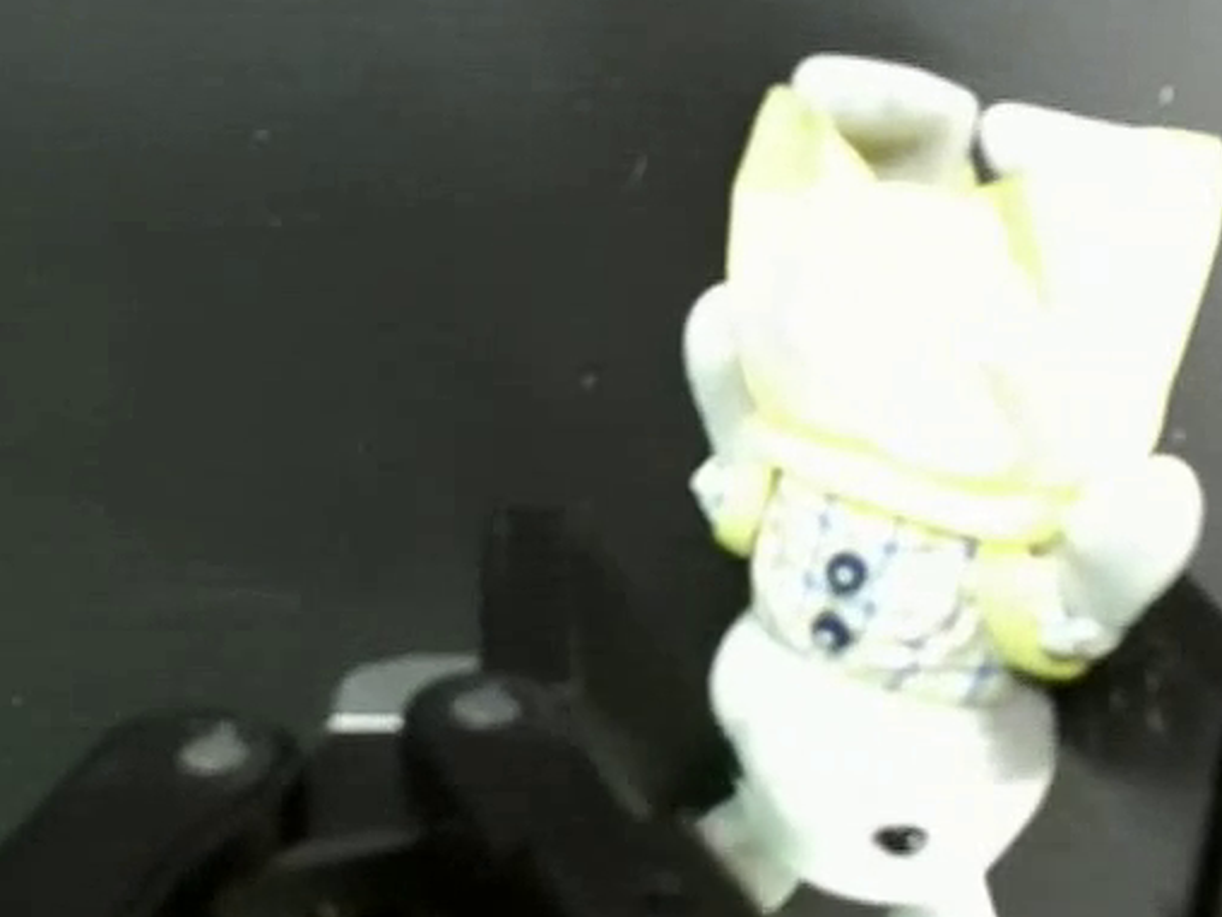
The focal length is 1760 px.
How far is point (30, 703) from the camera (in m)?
0.20
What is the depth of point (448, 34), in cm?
16.6
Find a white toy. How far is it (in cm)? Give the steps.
Location: (936, 338)
Opposite edges: (711, 519), (1191, 554)
Size in pixels = √((1191 − 711)² + (554 − 519)²) = 481 px
Real size ≈ 4.1 cm
Distance from the camera = focal length × real size / size in pixels = 1760 × 4.1 / 481 = 15.0 cm
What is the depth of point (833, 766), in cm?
15.9
